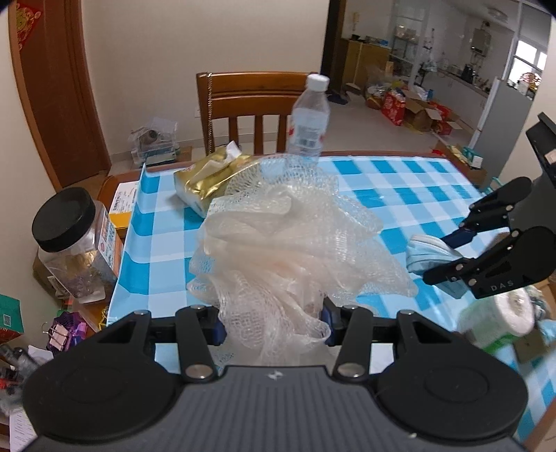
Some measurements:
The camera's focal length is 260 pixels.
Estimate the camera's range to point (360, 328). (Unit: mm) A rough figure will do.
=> 84 millimeters
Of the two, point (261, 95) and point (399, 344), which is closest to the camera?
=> point (399, 344)
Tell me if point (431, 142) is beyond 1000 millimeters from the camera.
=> yes
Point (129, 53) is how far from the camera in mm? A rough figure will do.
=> 1266 millimeters
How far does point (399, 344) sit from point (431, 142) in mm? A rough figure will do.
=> 3344 millimeters
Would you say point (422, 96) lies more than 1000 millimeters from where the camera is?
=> yes
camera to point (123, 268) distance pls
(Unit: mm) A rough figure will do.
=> 322 millimeters
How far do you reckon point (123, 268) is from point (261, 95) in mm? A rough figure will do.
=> 694 millimeters
